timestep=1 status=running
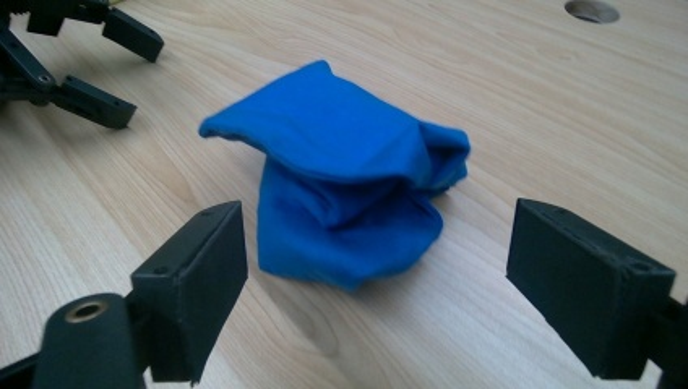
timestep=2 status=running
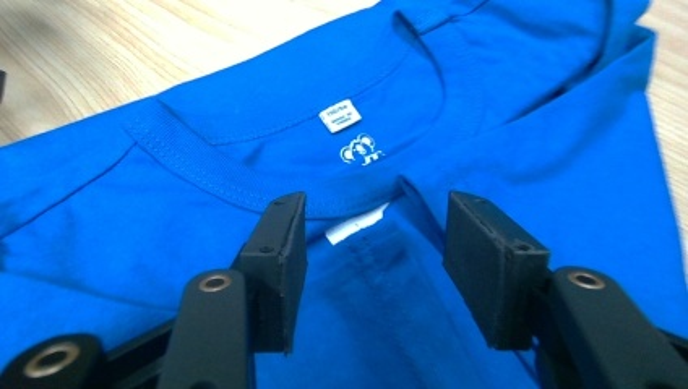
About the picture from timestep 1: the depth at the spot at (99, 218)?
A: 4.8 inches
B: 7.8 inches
B

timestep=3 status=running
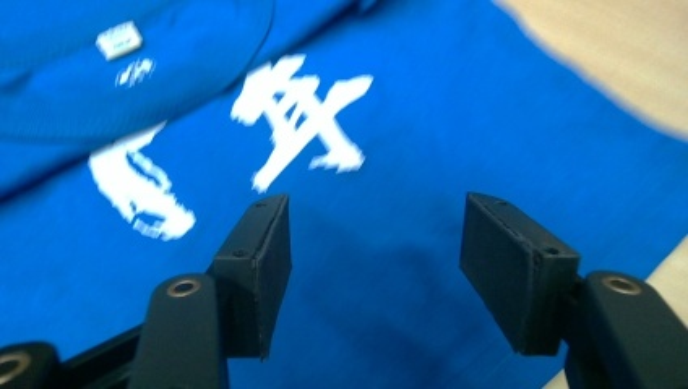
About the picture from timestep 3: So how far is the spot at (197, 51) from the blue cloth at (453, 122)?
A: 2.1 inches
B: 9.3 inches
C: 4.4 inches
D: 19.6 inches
C

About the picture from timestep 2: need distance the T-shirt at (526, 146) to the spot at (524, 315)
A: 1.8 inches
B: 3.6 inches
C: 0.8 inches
B

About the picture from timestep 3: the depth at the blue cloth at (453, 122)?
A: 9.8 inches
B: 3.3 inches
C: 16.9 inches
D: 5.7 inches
D

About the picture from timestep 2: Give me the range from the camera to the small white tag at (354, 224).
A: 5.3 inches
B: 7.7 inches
A

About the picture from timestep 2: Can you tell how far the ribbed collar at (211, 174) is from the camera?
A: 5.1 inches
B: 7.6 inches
A

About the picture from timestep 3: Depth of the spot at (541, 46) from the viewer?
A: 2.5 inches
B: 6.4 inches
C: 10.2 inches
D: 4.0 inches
B

